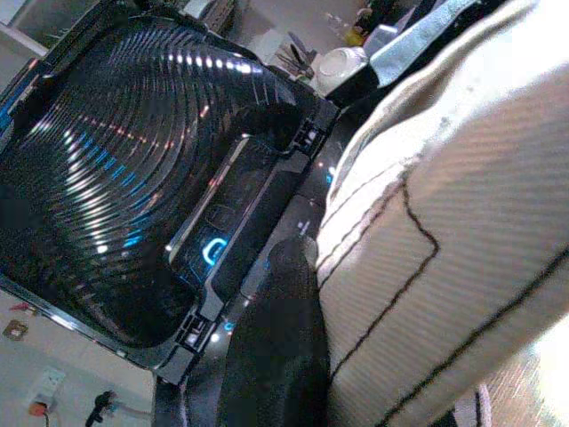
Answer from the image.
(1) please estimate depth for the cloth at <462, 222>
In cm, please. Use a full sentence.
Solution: From the viewpoint of this photo, the cloth at <462, 222> is 6.4 cm away.
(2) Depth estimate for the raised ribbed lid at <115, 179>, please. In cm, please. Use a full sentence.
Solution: The camera sees the raised ribbed lid at <115, 179> at a depth of 45.7 cm.
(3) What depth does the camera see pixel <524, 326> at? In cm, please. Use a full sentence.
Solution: Pixel <524, 326> appears at a camera distance of 5.2 cm.
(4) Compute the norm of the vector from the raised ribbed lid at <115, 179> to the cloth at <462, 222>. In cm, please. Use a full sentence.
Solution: The distance separating the raised ribbed lid at <115, 179> and the cloth at <462, 222> is roughly 46.8 cm.
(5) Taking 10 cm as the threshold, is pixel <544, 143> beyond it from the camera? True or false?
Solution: False
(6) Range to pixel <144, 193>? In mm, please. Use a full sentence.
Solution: From where the picture was taken, pixel <144, 193> is about 452 mm away.
